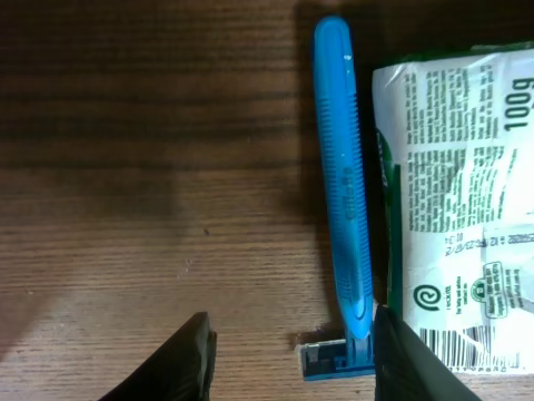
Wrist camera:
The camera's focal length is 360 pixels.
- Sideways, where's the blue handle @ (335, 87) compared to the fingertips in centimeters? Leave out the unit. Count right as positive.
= 1.4
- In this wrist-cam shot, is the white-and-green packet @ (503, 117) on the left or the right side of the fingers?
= right
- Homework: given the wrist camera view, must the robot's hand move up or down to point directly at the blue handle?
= up
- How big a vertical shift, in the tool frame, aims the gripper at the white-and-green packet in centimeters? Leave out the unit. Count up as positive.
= 5.5
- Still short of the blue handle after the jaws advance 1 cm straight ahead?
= yes
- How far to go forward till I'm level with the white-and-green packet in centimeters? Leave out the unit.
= 0.7
